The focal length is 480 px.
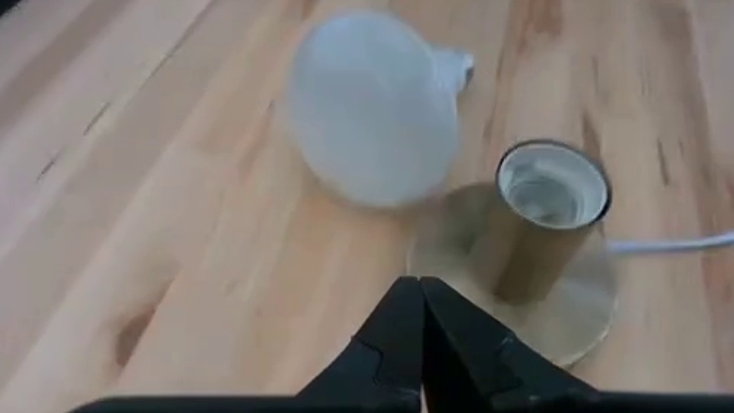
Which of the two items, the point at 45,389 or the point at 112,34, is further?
the point at 112,34

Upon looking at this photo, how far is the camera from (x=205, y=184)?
10.59 inches

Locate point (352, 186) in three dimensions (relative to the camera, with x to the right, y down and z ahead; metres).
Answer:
(-0.007, -0.010, 0.246)

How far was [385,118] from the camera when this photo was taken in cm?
21.7

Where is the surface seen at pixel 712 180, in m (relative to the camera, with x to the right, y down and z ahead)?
(0.196, -0.015, 0.266)

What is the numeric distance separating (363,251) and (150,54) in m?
0.216

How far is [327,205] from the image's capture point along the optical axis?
0.259 meters

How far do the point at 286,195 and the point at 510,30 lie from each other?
0.207 m

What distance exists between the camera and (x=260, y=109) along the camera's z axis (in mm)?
303

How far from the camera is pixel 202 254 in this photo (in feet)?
0.797

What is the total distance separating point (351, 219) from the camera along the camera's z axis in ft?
0.833

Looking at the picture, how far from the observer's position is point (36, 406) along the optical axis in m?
0.201

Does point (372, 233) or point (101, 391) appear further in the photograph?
point (372, 233)

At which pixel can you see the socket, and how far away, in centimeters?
(547,222), 16.2 centimeters

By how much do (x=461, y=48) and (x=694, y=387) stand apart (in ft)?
0.796

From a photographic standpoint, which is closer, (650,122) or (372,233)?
(372,233)

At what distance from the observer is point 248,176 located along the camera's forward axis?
0.272 meters

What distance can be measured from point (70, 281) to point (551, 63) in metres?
0.314
